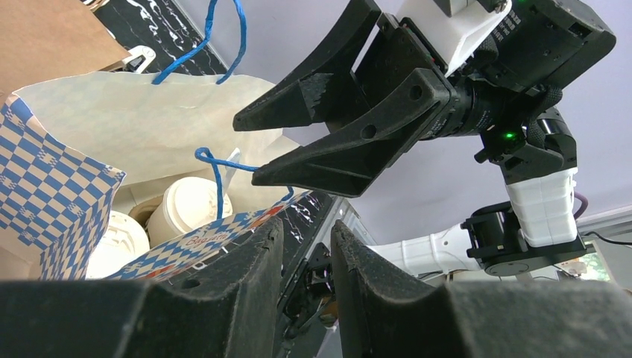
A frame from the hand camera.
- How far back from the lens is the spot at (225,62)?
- It's 31.4 inches away.
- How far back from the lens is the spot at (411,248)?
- It's 20.9 inches away.
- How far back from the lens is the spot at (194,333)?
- It's 1.7 inches away.
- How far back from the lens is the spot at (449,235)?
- It's 19.8 inches away.
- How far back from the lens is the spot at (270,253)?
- It's 3.8 inches away.
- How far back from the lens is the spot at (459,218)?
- It's 32.0 inches away.
